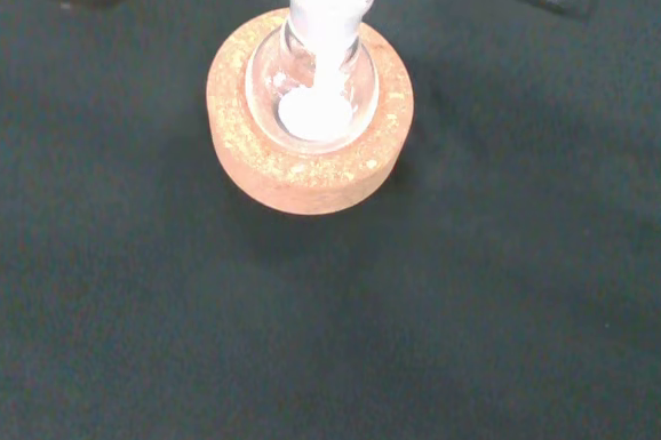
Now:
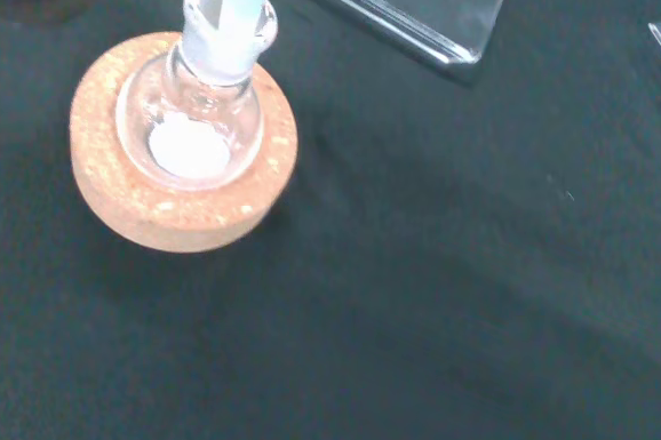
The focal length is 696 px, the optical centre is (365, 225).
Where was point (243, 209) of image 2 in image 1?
[368, 165]
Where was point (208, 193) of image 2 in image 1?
[336, 153]
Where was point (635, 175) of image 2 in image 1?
out of view
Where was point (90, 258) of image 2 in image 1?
[238, 228]
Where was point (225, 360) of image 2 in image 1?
[370, 312]
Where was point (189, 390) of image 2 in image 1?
[340, 341]
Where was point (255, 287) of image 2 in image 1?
[389, 241]
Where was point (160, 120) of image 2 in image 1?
[284, 91]
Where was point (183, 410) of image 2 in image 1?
[337, 360]
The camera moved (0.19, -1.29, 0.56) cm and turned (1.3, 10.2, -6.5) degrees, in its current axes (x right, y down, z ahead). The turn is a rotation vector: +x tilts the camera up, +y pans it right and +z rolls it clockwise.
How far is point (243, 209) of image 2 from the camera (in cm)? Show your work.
Same point in image 1: (368, 165)
Lens distortion: small
Without the rotation = (368, 165) rotated by (-1.3, -10.2, 6.5) degrees = (249, 174)
Disparity in y = 174 − 209 = -35 px
Pixels from centre = 174 − 225 = -51 px
Depth = (focal length × move down − pixels from centre × move ahead) / disparity = (696 × (-1.29) − (-51) × 0.56) / (-35) = (-897.84 − (-28.56)) / (-35) = -869.28 / (-35) = 24.8 cm
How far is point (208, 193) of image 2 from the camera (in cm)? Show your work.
Same point in image 1: (336, 153)
Lens distortion: small
Without the rotation = (336, 153) rotated by (-1.3, -10.2, 6.5) degrees = (218, 157)
Disparity in y = 157 − 193 = -36 px
Pixels from centre = 157 − 225 = -68 px
Depth = (focal length × move down − pixels from centre × move ahead) / disparity = (696 × (-1.29) − (-68) × 0.56) / (-36) = (-897.84 − (-38.08)) / (-36) = -859.76 / (-36) = 23.9 cm
